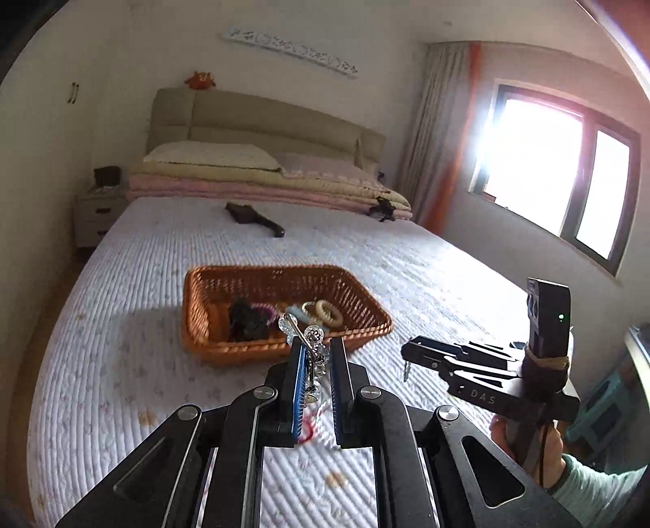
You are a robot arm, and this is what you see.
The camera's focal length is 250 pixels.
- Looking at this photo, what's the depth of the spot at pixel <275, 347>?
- Depth: 26.7 cm.
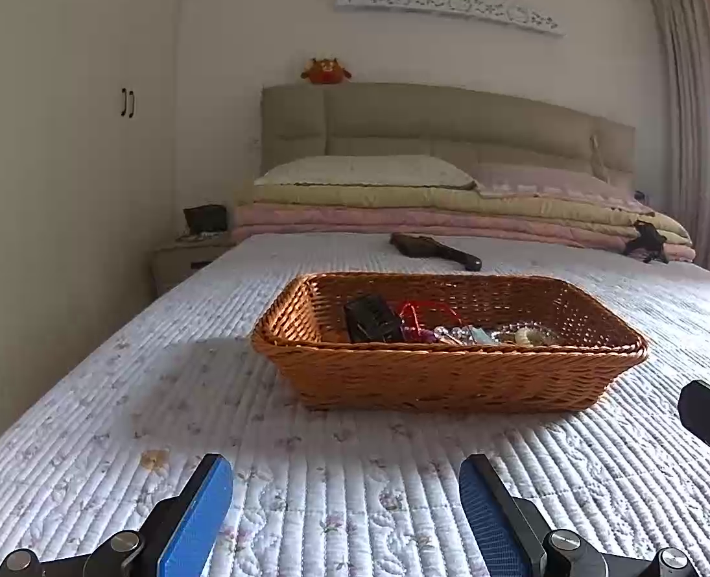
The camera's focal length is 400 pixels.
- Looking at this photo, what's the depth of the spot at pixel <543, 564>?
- Depth: 5.9 cm.
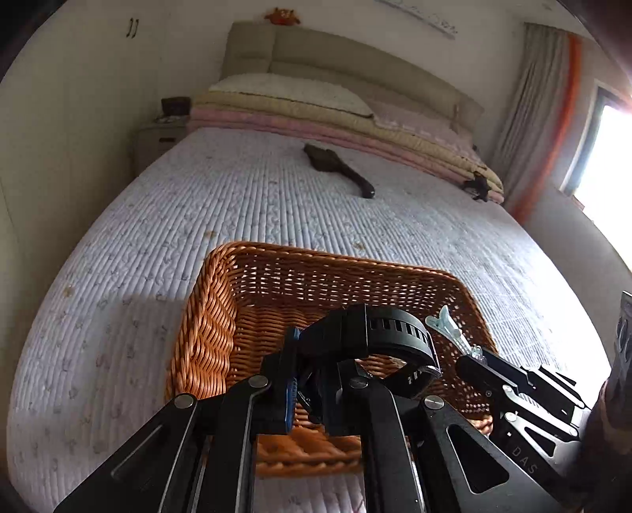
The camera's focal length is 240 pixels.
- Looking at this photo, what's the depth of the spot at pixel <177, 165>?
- Depth: 46.5 cm.
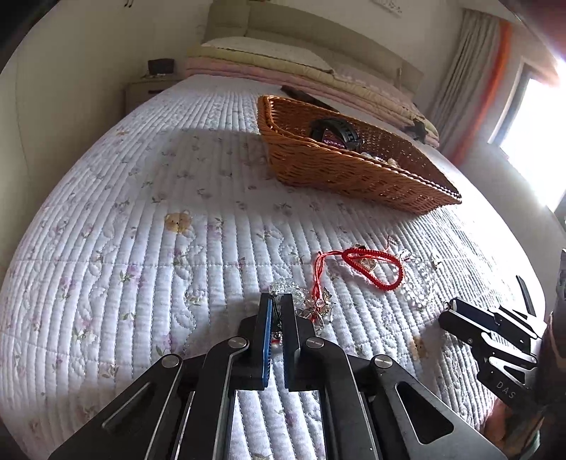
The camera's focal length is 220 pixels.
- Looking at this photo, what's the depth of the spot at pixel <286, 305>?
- Depth: 11.5 cm.
